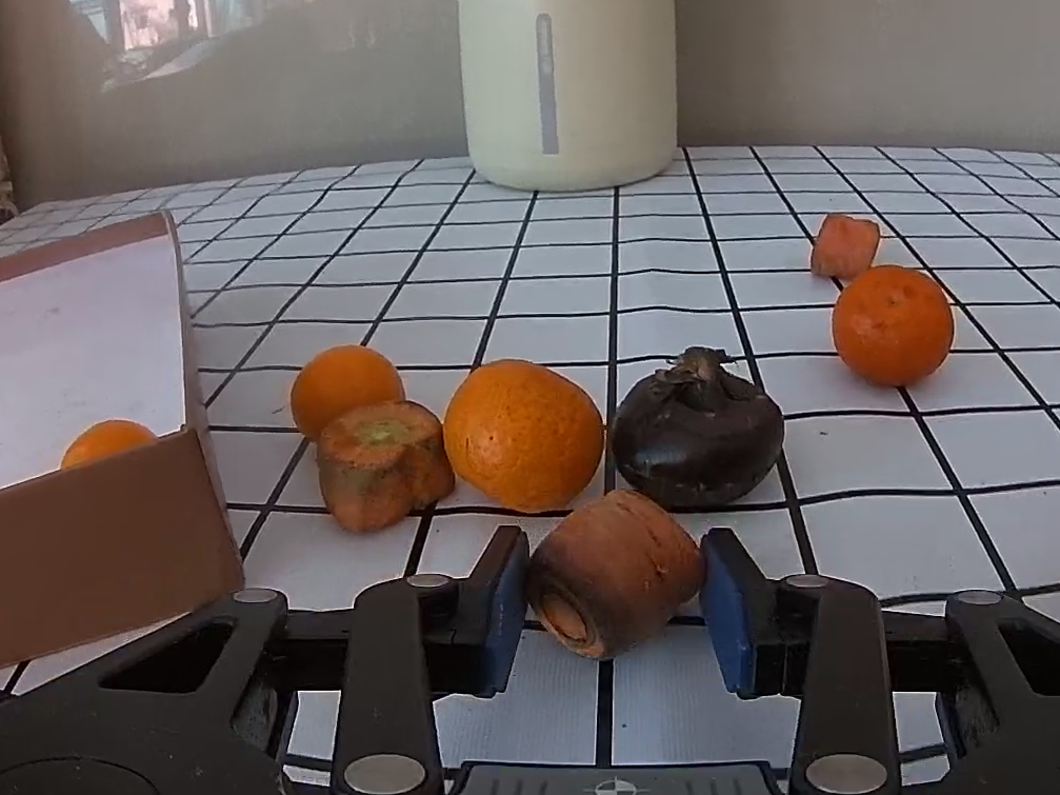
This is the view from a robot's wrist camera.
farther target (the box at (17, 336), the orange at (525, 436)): The box
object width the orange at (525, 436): 0.039 m
